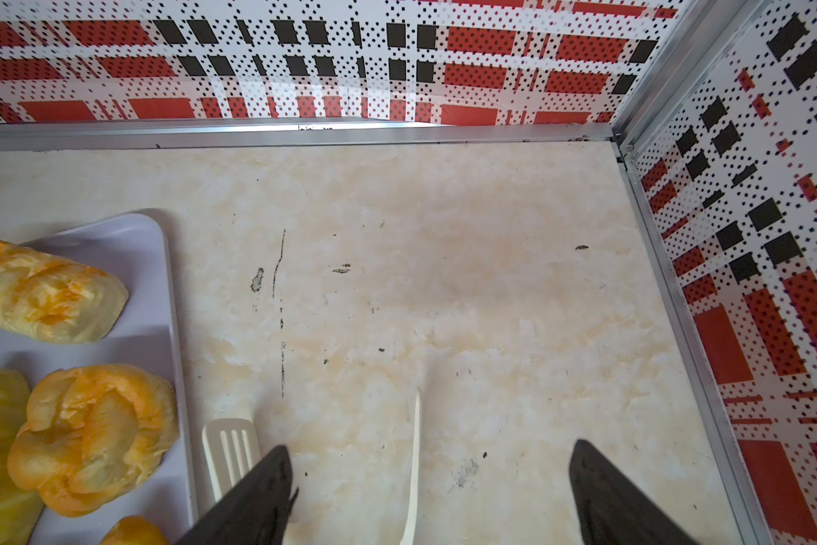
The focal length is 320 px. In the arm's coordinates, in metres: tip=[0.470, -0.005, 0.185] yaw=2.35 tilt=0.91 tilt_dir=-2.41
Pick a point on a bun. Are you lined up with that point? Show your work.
Bun: at (95, 437)
Where the gripper would land if lowered vertically: (412, 452)
Error right in the picture: about -0.192 m
Error up in the picture: about 0.010 m
Picture right, in the arm's axes = (cos(yaw), sin(yaw)) = (cos(2.35), sin(2.35)) = (-0.703, 0.711)
Picture up, in the arm's axes = (-sin(yaw), cos(yaw)) = (-0.711, -0.703)
Move = error right * picture right + error up * picture up = -0.192 * (-0.703, 0.711) + 0.010 * (-0.711, -0.703) = (0.128, -0.144) m
Goal = tip + move = (0.470, -0.005) + (0.128, -0.144) = (0.598, -0.149) m
Distance to move = sqrt(0.128^2 + (-0.144)^2) = 0.193 m
Lined up (within 0.02 m)? 0.193 >= 0.02, so no
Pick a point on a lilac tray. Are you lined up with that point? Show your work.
Lilac tray: at (121, 244)
Where the gripper would land if lowered vertically: (412, 452)
Error right in the picture: about -0.266 m
Error up in the picture: about 0.160 m
Picture right, in the arm's axes = (cos(yaw), sin(yaw)) = (cos(2.35), sin(2.35)) = (-0.703, 0.711)
Picture up, in the arm's axes = (-sin(yaw), cos(yaw)) = (-0.711, -0.703)
Move = error right * picture right + error up * picture up = -0.266 * (-0.703, 0.711) + 0.160 * (-0.711, -0.703) = (0.073, -0.302) m
Goal = tip + move = (0.470, -0.005) + (0.073, -0.302) = (0.543, -0.307) m
Distance to move = sqrt(0.073^2 + (-0.302)^2) = 0.311 m
Lined up (within 0.02 m)? 0.311 >= 0.02, so no
